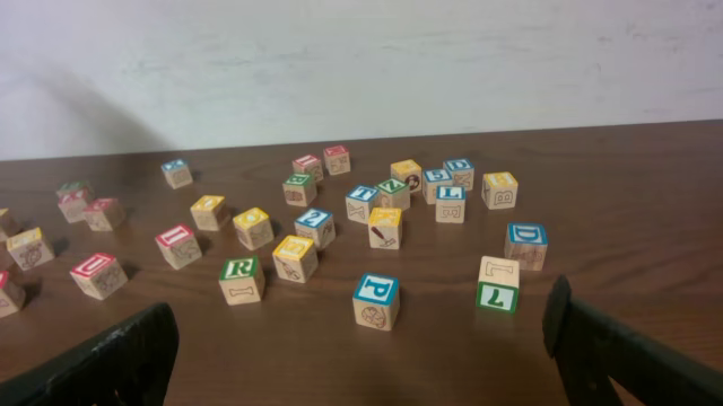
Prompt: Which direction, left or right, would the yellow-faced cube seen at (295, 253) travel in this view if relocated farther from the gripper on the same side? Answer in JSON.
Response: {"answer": "left"}

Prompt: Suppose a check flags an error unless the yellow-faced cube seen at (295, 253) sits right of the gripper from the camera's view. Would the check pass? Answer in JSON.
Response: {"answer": "no"}

